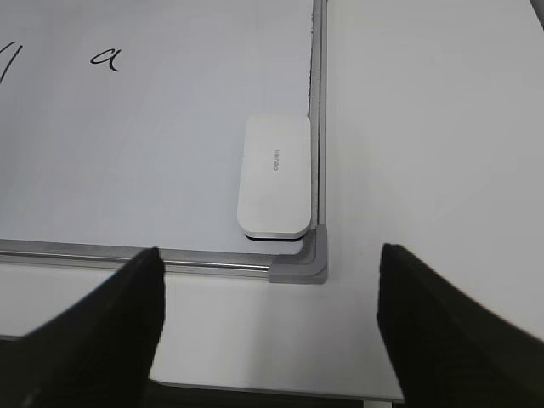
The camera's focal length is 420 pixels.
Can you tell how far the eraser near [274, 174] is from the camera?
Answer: 36.1 cm
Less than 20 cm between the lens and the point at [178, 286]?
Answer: no
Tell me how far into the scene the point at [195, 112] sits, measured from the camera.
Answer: 44.9 cm
